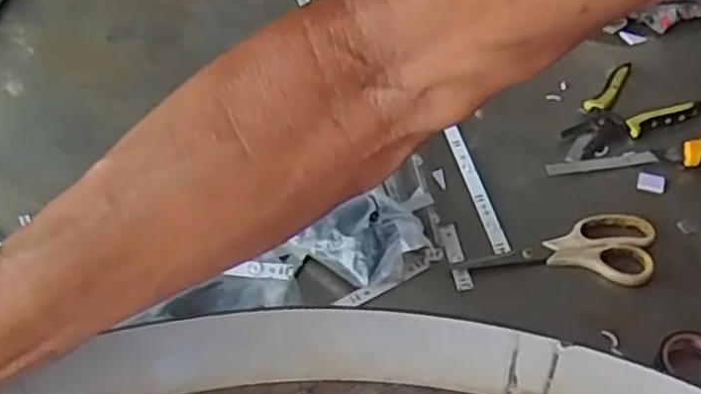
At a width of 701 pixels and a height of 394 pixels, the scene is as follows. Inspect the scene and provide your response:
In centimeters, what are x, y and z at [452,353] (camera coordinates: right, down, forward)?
(6.3, 9.7, 44.1)

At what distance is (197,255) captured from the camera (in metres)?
0.310

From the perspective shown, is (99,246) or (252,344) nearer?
(99,246)

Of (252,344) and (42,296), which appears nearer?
(42,296)

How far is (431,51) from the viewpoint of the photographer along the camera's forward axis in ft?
0.945

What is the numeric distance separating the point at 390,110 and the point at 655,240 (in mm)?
435

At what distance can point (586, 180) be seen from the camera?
70.8 cm

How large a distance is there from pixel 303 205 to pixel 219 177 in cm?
3.9

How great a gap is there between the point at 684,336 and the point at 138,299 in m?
0.437

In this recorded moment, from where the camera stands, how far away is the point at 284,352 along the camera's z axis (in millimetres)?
460

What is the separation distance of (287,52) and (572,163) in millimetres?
499

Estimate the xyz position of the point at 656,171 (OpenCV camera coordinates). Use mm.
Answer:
(312, -26, 709)

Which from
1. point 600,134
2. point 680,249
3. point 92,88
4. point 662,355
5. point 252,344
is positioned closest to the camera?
point 252,344

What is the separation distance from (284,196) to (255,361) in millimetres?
192

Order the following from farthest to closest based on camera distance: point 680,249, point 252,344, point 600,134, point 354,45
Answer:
1. point 600,134
2. point 680,249
3. point 252,344
4. point 354,45

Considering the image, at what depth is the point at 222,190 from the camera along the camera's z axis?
0.982ft

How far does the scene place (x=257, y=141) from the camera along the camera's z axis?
295 mm

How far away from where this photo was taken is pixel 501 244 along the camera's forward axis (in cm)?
64.9

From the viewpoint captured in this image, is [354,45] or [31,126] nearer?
[354,45]

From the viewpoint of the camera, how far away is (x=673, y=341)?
0.558m

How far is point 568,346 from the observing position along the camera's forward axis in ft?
1.314

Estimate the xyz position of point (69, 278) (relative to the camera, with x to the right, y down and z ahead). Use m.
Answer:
(-0.110, 0.032, 0.299)

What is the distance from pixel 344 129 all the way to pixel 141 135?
0.269 ft
